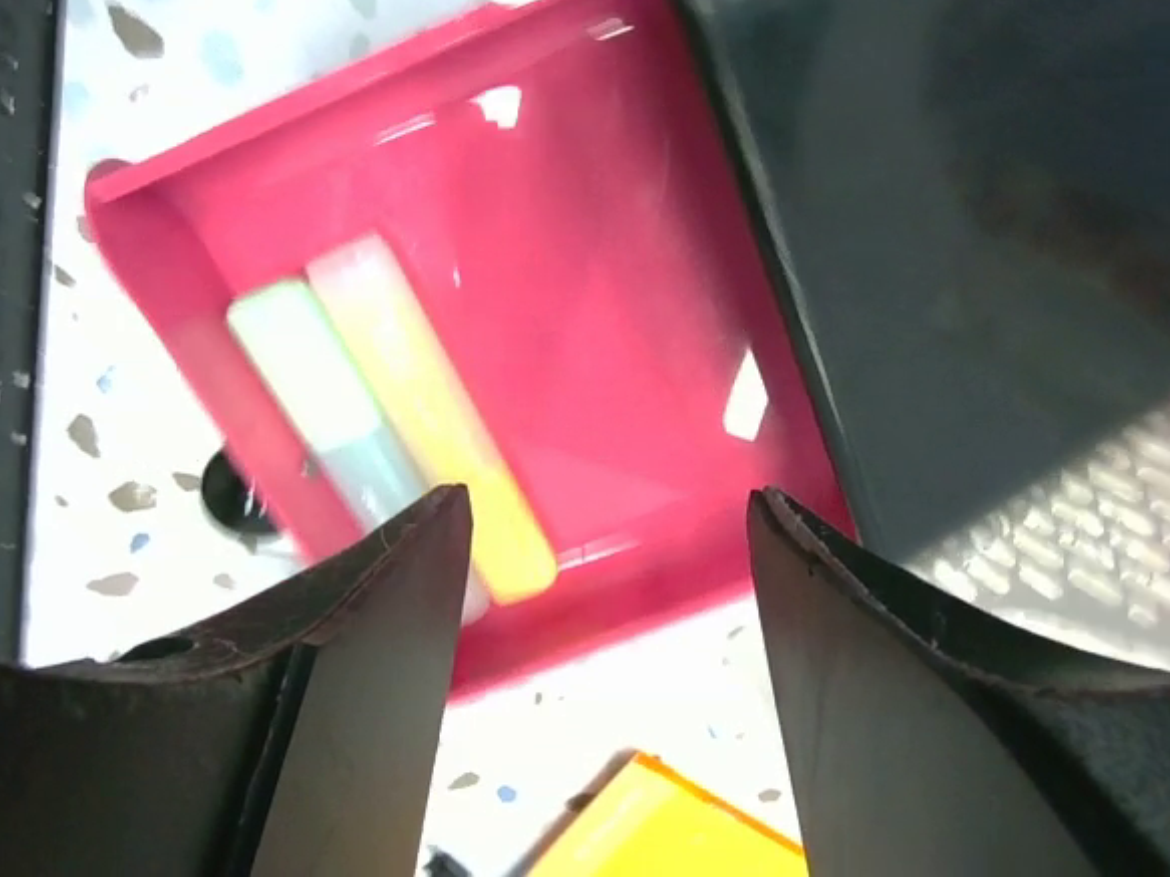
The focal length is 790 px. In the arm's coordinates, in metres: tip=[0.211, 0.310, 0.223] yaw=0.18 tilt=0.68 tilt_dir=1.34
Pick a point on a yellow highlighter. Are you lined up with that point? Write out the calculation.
Yellow highlighter: at (428, 416)
Spot straight below the gripper: (514, 393)
Offset right in the image ≈ -0.025 m
Offset up in the image ≈ -0.004 m
Image right, in the arm's axes = (cos(yaw), sin(yaw)) = (cos(0.18), sin(0.18)) = (0.984, 0.179)
Image up, in the arm's axes = (-sin(yaw), cos(yaw)) = (-0.179, 0.984)
Move = offset right × image right + offset up × image up = -0.025 × (0.984, 0.179) + (-0.004) × (-0.179, 0.984) = (-0.024, -0.008) m
Goal = tip + move = (0.211, 0.310) + (-0.024, -0.008) = (0.187, 0.302) m
Distance to move = √((-0.024)² + (-0.008)²) = 0.025 m
Lined up (within 0.02 m)? 0.025 ≥ 0.02, so no
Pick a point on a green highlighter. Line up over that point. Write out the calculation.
Green highlighter: at (328, 406)
Spot straight below the gripper: (514, 393)
Offset right in the image ≈ -0.052 m
Offset up in the image ≈ 0.001 m
Image right, in the arm's axes = (cos(yaw), sin(yaw)) = (cos(0.18), sin(0.18)) = (0.984, 0.179)
Image up, in the arm's axes = (-sin(yaw), cos(yaw)) = (-0.179, 0.984)
Move = offset right × image right + offset up × image up = -0.052 × (0.984, 0.179) + 0.001 × (-0.179, 0.984) = (-0.051, -0.008) m
Goal = tip + move = (0.211, 0.310) + (-0.051, -0.008) = (0.160, 0.302) m
Distance to move = √((-0.051)² + (-0.008)²) = 0.052 m
Lined up before the move (within 0.02 m)? 0.052 ≥ 0.02, so no
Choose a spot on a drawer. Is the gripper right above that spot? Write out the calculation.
Drawer: at (599, 255)
Spot straight below the gripper: (514, 393)
Offset right in the image ≈ 0.023 m
Offset up in the image ≈ 0.041 m
Image right, in the arm's axes = (cos(yaw), sin(yaw)) = (cos(0.18), sin(0.18)) = (0.984, 0.179)
Image up, in the arm's axes = (-sin(yaw), cos(yaw)) = (-0.179, 0.984)
Move = offset right × image right + offset up × image up = 0.023 × (0.984, 0.179) + 0.041 × (-0.179, 0.984) = (0.015, 0.044) m
Goal = tip + move = (0.211, 0.310) + (0.015, 0.044) = (0.226, 0.354) m
Distance to move = √(0.015² + 0.044²) = 0.046 m
Lined up (within 0.02 m)? 0.046 ≥ 0.02, so no
